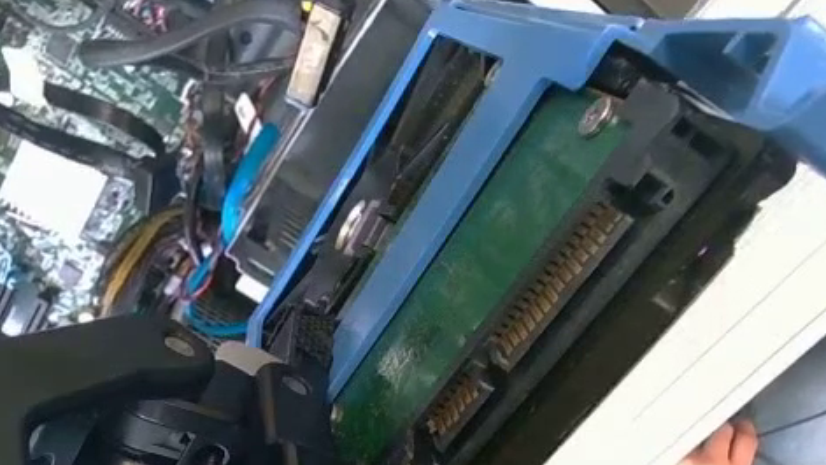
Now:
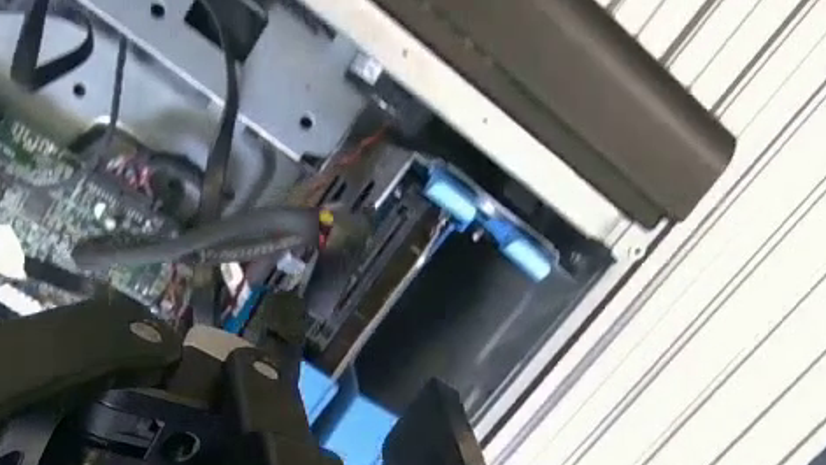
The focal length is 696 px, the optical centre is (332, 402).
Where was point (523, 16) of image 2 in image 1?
out of view
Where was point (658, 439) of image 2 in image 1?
hidden
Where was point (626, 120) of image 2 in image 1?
out of view
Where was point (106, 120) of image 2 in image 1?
out of view
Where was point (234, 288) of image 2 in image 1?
[246, 127]
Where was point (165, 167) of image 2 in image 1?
[180, 6]
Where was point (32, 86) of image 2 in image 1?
out of view
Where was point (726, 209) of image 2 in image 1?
hidden
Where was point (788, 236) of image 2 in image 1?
out of view
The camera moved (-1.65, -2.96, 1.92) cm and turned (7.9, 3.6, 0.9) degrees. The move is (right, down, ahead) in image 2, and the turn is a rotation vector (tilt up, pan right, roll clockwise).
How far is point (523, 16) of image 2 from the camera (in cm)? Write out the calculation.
In image 1: out of view, so can't triangulate
Depth by eye ≈ 17.8 cm
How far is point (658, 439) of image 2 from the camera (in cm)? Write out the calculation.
In image 1: hidden, so can't triangulate
Depth by eye ≈ 43.4 cm
